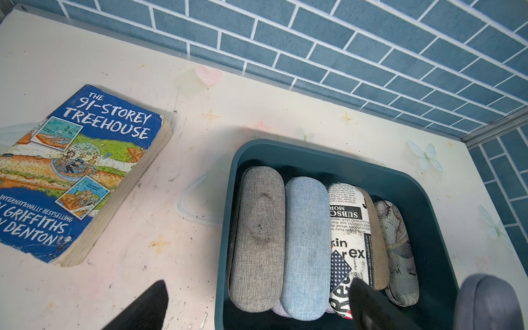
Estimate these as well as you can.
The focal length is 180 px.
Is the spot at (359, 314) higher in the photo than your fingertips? no
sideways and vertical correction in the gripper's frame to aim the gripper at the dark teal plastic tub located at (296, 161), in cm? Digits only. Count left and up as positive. -6.1, -2.8
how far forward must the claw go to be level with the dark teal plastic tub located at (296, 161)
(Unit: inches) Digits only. 8.4
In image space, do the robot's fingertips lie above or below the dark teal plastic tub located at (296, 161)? below
